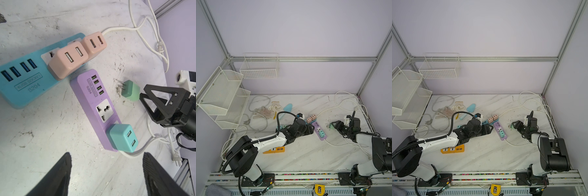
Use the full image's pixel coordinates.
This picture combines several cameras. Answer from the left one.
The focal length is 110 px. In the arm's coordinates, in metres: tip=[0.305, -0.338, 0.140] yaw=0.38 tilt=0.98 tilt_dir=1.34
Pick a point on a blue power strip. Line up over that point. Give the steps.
Blue power strip: at (22, 85)
Going straight down, the gripper lands at: (59, 146)
Offset right in the picture ≈ -0.064 m
Offset up in the picture ≈ 0.075 m
Picture right, in the arm's axes = (cos(yaw), sin(yaw)) = (cos(0.38), sin(0.38)) = (0.929, 0.371)
Picture up, in the arm's axes = (-sin(yaw), cos(yaw)) = (-0.371, 0.929)
Move = offset right × picture right + offset up × picture up = -0.064 × (0.929, 0.371) + 0.075 × (-0.371, 0.929) = (-0.087, 0.046) m
Target = tip + move = (0.305, -0.338) + (-0.087, 0.046) = (0.218, -0.292) m
Distance to move = √((-0.087)² + 0.046²) = 0.098 m
Lined up already (within 0.02 m)? 0.098 ≥ 0.02, so no
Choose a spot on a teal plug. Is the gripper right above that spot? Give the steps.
Teal plug: at (123, 137)
Going straight down, the gripper lands at: (59, 146)
Offset right in the picture ≈ 0.074 m
Offset up in the picture ≈ 0.012 m
Picture right, in the arm's axes = (cos(yaw), sin(yaw)) = (cos(0.38), sin(0.38)) = (0.929, 0.371)
Picture up, in the arm's axes = (-sin(yaw), cos(yaw)) = (-0.371, 0.929)
Move = offset right × picture right + offset up × picture up = 0.074 × (0.929, 0.371) + 0.012 × (-0.371, 0.929) = (0.064, 0.039) m
Target = tip + move = (0.305, -0.338) + (0.064, 0.039) = (0.369, -0.299) m
Distance to move = √(0.064² + 0.039²) = 0.075 m
Lined up (within 0.02 m)? 0.075 ≥ 0.02, so no
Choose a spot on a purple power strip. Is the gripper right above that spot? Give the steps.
Purple power strip: at (90, 102)
Going straight down, the gripper lands at: (59, 146)
Offset right in the picture ≈ 0.035 m
Offset up in the picture ≈ 0.069 m
Picture right, in the arm's axes = (cos(yaw), sin(yaw)) = (cos(0.38), sin(0.38)) = (0.929, 0.371)
Picture up, in the arm's axes = (-sin(yaw), cos(yaw)) = (-0.371, 0.929)
Move = offset right × picture right + offset up × picture up = 0.035 × (0.929, 0.371) + 0.069 × (-0.371, 0.929) = (0.007, 0.077) m
Target = tip + move = (0.305, -0.338) + (0.007, 0.077) = (0.312, -0.261) m
Distance to move = √(0.007² + 0.077²) = 0.077 m
Lined up (within 0.02 m)? 0.077 ≥ 0.02, so no
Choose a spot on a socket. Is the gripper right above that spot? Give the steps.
Socket: at (105, 110)
Going straight down, the gripper lands at: (59, 146)
Offset right in the picture ≈ 0.072 m
Offset up in the picture ≈ 0.059 m
Picture right, in the arm's axes = (cos(yaw), sin(yaw)) = (cos(0.38), sin(0.38)) = (0.929, 0.371)
Picture up, in the arm's axes = (-sin(yaw), cos(yaw)) = (-0.371, 0.929)
Move = offset right × picture right + offset up × picture up = 0.072 × (0.929, 0.371) + 0.059 × (-0.371, 0.929) = (0.045, 0.082) m
Target = tip + move = (0.305, -0.338) + (0.045, 0.082) = (0.350, -0.256) m
Distance to move = √(0.045² + 0.082²) = 0.094 m
Lined up (within 0.02 m)? 0.094 ≥ 0.02, so no
